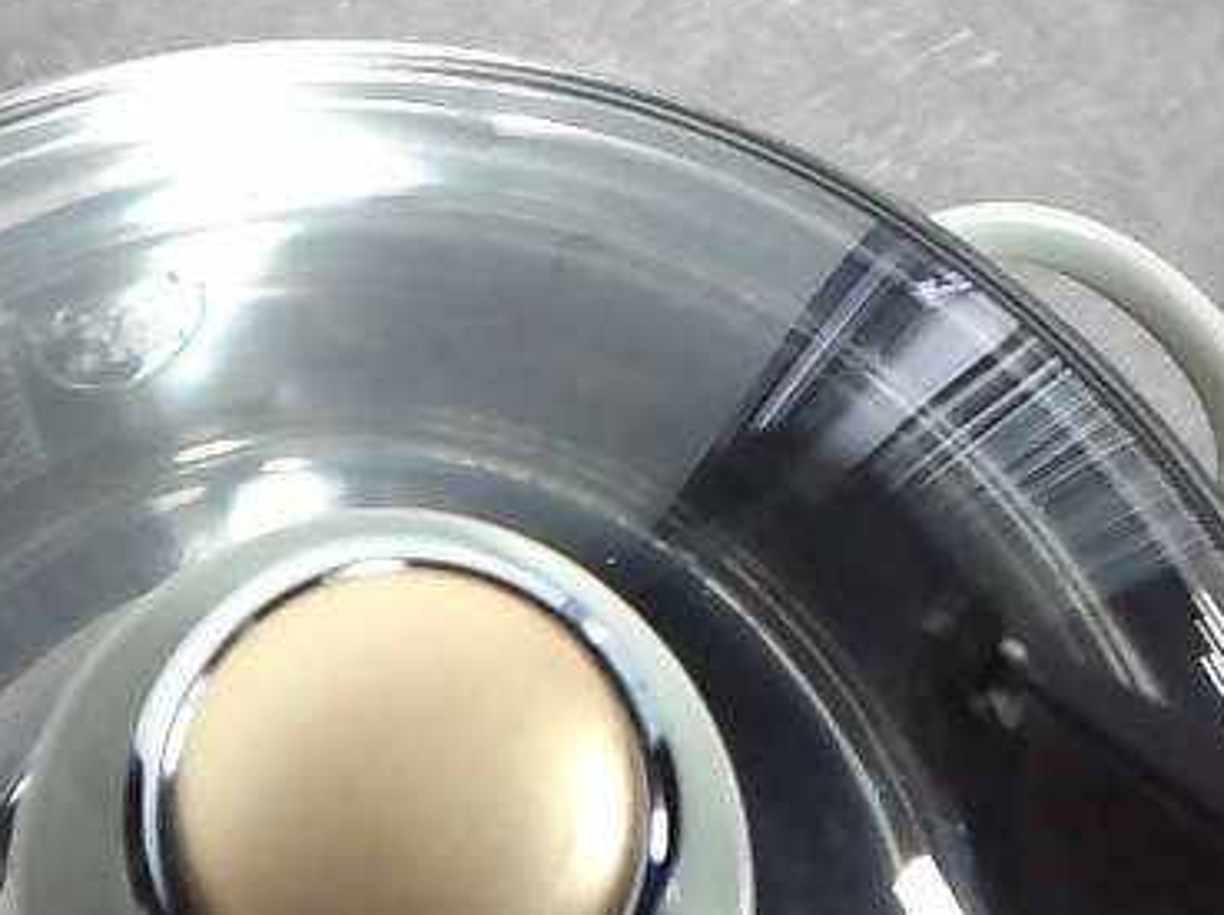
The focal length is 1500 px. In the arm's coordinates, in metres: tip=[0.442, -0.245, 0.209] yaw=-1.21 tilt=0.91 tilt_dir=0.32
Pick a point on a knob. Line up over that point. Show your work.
Knob: pixel (403, 817)
Going straight down, the gripper lands at: (415, 657)
Offset right in the image ≈ 0.000 m
Offset up in the image ≈ -0.015 m
Image right, in the arm's axes = (cos(yaw), sin(yaw)) = (cos(-1.21), sin(-1.21)) = (0.353, -0.936)
Image up, in the arm's axes = (-sin(yaw), cos(yaw)) = (0.936, 0.353)
Move = offset right × image right + offset up × image up = 0.000 × (0.353, -0.936) + (-0.015) × (0.936, 0.353) = (-0.014, -0.005) m
Goal = tip + move = (0.442, -0.245) + (-0.014, -0.005) = (0.428, -0.250) m
Length of the move = √((-0.014)² + (-0.005)²) = 0.015 m
Already lined up (within 0.02 m)? 0.015 < 0.02, so yes
